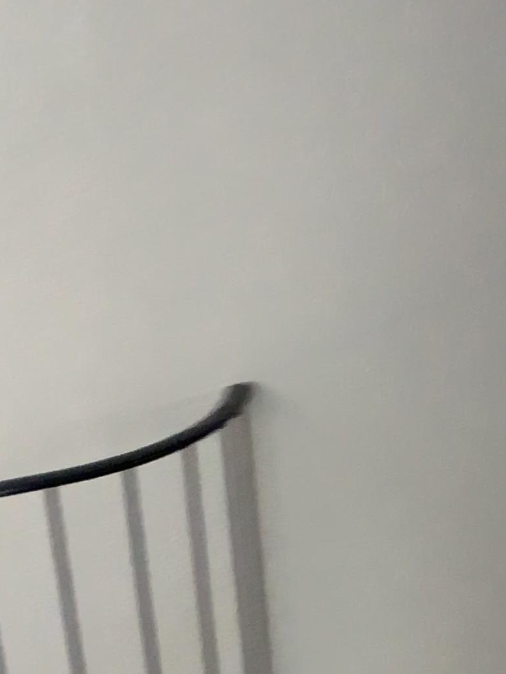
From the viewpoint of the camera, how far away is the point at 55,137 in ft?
6.71

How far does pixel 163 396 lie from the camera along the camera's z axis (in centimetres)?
219

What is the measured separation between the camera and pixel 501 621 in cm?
236

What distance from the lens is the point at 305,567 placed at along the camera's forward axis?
2.30 metres

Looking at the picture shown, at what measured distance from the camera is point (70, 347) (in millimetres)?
2149

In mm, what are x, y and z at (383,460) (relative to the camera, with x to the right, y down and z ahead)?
(284, 268, 2237)

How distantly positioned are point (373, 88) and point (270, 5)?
247 millimetres

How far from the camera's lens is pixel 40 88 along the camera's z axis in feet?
6.63

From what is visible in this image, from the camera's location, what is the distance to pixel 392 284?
2143 millimetres

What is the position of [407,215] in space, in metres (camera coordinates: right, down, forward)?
(0.31, -0.24, 2.11)

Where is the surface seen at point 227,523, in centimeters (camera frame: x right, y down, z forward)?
(-6, 41, 227)

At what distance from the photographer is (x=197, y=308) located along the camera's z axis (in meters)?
2.14

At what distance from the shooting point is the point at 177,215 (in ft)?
6.87
